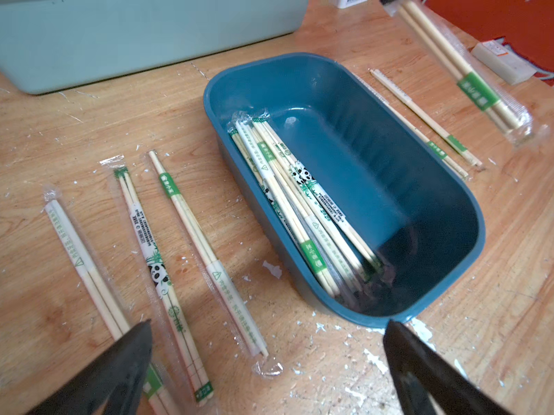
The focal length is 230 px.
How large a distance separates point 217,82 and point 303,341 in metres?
0.224

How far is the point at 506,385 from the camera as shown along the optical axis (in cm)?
20.1

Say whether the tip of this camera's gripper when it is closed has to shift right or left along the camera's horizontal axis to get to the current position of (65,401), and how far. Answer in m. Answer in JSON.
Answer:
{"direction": "left", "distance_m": 0.050}

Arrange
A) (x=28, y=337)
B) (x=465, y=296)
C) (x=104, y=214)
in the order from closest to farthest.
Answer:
(x=28, y=337)
(x=104, y=214)
(x=465, y=296)

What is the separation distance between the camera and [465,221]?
0.657 ft

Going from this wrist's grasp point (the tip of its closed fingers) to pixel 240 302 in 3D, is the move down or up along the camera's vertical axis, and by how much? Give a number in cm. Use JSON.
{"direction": "down", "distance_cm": 2.2}

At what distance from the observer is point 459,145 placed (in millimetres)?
322

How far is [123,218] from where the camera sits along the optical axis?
20.4 centimetres

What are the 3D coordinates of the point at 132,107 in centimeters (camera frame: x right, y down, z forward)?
(-17.0, -11.1, 26.2)

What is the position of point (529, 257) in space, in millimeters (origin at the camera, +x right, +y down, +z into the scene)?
(270, 50, 264)

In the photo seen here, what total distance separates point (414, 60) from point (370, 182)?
0.291m

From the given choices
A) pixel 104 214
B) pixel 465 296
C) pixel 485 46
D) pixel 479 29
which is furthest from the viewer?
pixel 479 29

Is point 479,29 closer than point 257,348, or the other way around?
point 257,348

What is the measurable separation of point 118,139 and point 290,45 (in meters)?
0.291

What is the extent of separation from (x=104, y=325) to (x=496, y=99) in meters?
0.323

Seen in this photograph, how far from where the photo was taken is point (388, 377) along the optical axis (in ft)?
0.615

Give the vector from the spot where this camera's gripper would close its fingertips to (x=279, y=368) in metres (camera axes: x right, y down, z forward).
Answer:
(0.006, 0.064, 0.080)

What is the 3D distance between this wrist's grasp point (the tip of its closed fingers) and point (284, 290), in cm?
10.8

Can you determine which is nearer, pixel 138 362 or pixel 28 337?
pixel 138 362

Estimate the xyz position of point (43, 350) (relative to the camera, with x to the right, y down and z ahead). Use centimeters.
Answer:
(-16.1, 9.2, 15.4)

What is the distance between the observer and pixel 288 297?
20.0cm

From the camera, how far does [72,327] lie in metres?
0.163

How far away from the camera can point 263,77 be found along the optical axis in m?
0.249

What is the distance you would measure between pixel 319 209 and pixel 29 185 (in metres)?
0.272

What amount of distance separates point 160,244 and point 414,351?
0.632 ft

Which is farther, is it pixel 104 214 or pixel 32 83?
pixel 32 83

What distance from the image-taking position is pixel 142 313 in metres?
0.175
